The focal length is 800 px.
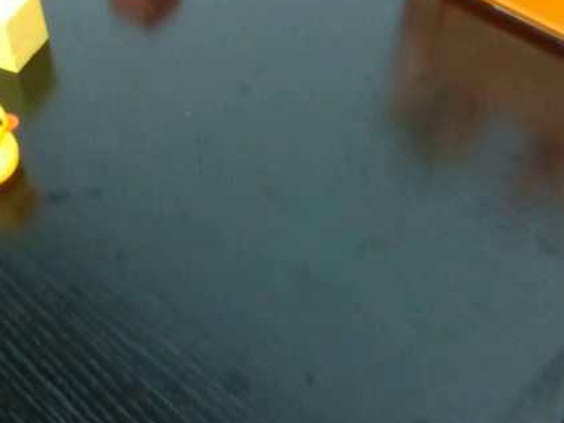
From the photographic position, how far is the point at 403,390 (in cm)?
35.2

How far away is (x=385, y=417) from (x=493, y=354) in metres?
0.061

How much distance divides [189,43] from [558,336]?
275 millimetres

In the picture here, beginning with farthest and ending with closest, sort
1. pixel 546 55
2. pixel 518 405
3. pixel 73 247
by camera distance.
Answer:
pixel 546 55
pixel 73 247
pixel 518 405

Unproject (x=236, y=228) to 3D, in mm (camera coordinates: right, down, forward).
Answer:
(-23, 9, 408)

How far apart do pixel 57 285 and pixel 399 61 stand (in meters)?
0.247

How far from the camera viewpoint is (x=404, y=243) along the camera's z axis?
406 mm

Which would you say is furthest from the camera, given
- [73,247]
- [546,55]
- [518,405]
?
[546,55]

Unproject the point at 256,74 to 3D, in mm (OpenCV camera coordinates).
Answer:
(-15, -81, 483)

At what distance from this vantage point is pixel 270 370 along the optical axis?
35.6cm

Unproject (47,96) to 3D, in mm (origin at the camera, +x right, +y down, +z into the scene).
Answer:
(-132, -65, 462)

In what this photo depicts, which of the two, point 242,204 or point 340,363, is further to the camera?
point 242,204

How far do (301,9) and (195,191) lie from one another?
167 mm

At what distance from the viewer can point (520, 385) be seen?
35.7cm

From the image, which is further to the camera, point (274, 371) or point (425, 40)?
point (425, 40)

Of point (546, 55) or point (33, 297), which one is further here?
point (546, 55)

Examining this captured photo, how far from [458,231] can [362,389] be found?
10.7cm

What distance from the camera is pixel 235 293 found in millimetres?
382

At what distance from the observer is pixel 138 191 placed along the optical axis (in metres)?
0.420

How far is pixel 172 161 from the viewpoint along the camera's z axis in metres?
0.436

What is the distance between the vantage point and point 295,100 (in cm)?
47.1

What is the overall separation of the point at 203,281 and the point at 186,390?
5.8cm

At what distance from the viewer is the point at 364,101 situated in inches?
18.61
